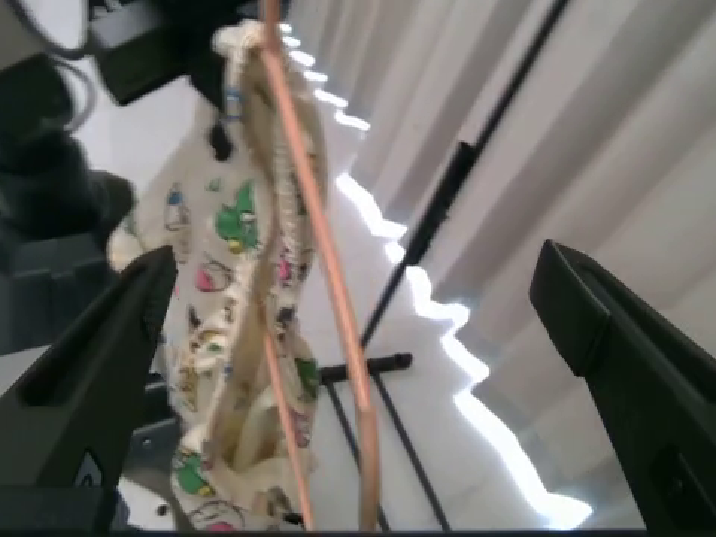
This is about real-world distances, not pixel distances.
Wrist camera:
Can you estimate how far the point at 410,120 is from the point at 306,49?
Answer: 106 cm
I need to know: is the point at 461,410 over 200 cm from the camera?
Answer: no
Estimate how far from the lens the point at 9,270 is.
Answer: 42 cm
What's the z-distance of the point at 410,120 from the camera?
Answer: 165 cm
